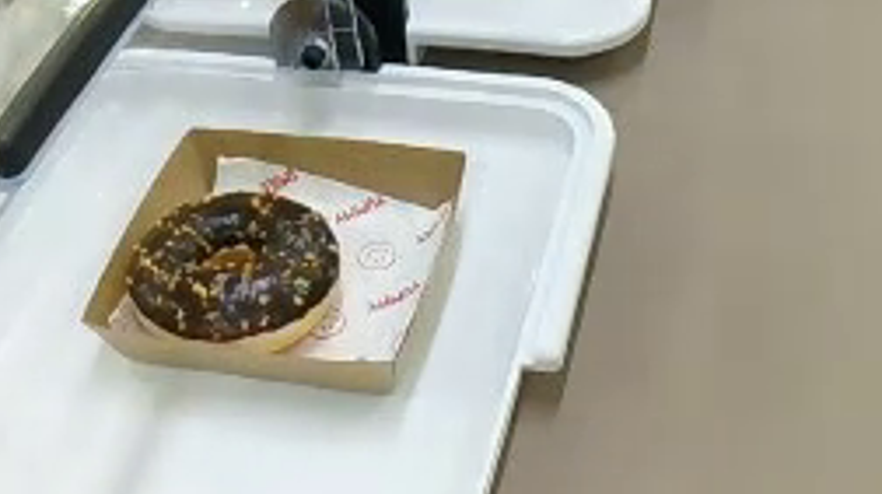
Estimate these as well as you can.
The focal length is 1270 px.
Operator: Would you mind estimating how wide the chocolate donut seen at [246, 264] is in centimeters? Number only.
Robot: 8.8
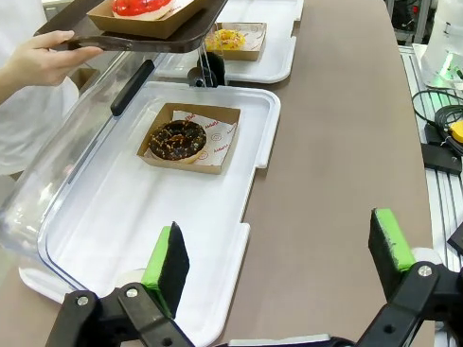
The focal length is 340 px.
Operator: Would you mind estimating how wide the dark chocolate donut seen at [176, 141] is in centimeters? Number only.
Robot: 8.8
